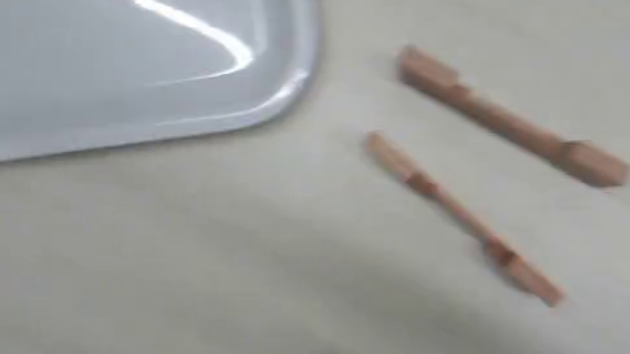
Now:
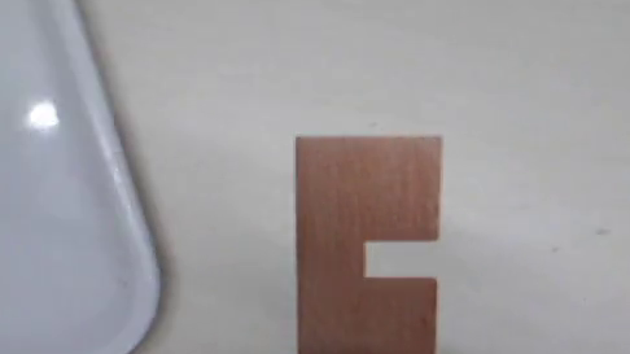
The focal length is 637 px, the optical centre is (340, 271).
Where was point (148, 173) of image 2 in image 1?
out of view
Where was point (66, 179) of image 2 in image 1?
out of view
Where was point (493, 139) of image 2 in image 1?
out of view
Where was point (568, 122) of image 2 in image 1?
out of view
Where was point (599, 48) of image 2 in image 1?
out of view
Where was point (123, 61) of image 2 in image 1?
out of view
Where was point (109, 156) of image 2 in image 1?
out of view
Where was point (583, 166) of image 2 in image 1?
out of view
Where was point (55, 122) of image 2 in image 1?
out of view
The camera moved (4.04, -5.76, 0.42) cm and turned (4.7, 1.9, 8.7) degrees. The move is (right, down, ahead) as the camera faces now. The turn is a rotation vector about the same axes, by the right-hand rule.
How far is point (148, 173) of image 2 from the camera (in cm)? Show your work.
Same point in image 1: out of view, so can't triangulate
Depth by eye ~ 21.9 cm
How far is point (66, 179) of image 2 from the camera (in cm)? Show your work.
Same point in image 1: out of view, so can't triangulate
Depth by eye ~ 21.9 cm
